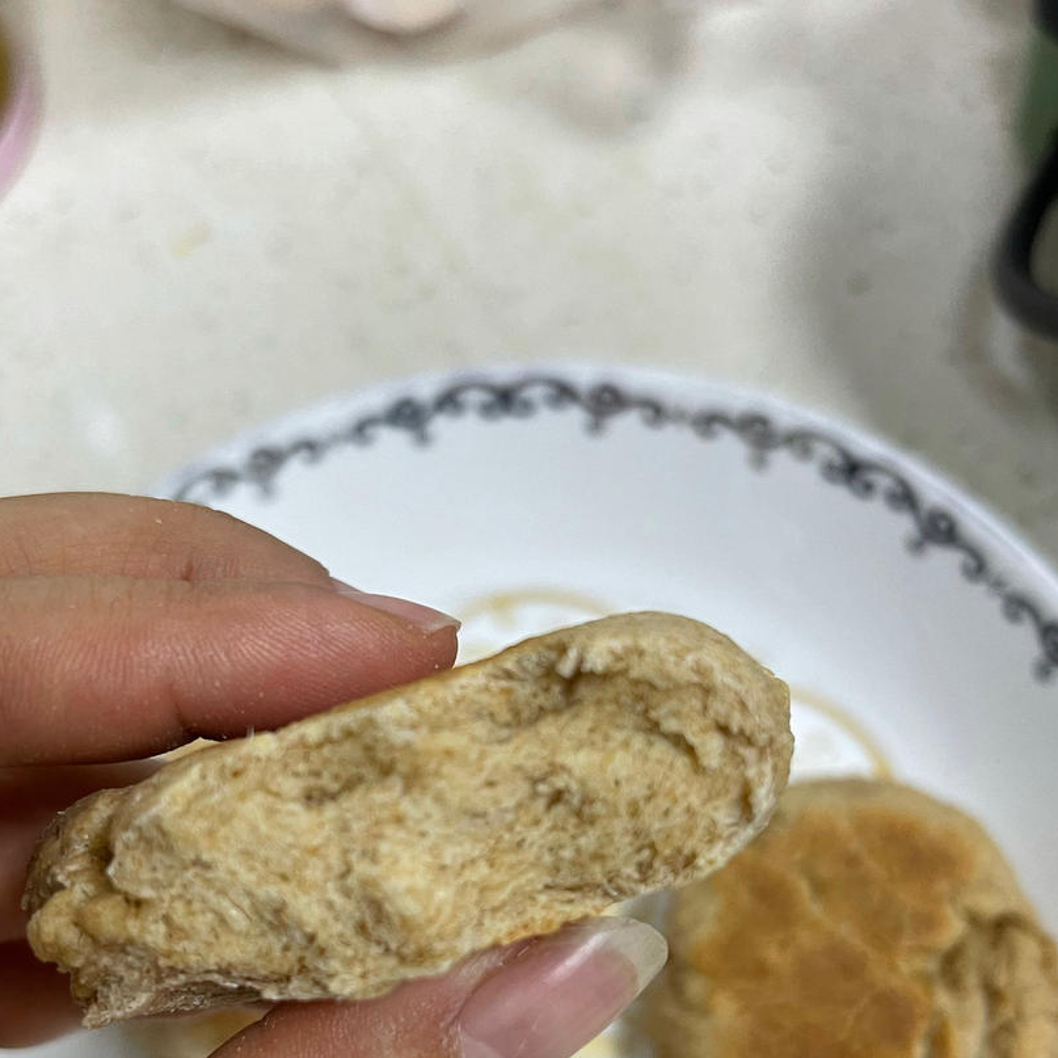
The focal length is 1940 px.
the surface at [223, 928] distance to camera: 18 cm
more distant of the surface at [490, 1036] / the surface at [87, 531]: the surface at [87, 531]
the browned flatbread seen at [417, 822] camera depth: 18 cm
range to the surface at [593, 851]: 19 cm
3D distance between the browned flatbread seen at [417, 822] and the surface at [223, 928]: 2 cm
